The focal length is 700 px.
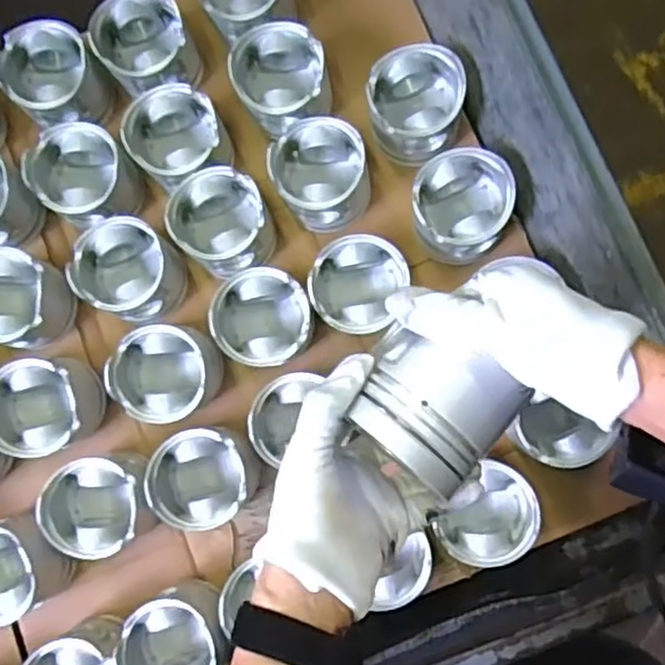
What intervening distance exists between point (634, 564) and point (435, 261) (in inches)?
13.34

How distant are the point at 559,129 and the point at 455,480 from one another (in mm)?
320

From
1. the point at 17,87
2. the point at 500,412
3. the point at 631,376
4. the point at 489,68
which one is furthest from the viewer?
the point at 17,87

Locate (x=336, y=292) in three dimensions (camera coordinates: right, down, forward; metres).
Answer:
(0.004, -0.040, 0.700)

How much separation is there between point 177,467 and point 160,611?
0.433 feet

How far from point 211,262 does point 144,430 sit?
0.634ft

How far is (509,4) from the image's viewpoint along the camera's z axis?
1.883 feet

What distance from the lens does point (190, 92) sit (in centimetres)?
70.0

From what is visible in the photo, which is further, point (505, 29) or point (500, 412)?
point (505, 29)

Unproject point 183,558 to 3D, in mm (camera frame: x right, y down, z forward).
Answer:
(-153, 233, 723)

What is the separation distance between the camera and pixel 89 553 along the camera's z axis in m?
0.654

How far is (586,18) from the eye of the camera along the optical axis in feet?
4.097

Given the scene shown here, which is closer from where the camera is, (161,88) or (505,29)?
(505,29)

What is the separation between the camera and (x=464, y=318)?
14.74 inches

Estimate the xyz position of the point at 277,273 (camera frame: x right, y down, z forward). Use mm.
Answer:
(-52, -56, 665)

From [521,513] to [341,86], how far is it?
0.481 m

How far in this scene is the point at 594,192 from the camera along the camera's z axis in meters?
0.551

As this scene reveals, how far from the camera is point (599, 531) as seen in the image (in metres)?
0.676

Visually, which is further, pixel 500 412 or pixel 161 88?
pixel 161 88

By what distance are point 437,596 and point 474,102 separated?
1.630 feet

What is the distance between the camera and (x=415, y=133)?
0.672 meters

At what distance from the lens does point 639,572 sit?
520 mm

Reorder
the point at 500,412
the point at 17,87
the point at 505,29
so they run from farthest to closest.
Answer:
the point at 17,87 → the point at 505,29 → the point at 500,412
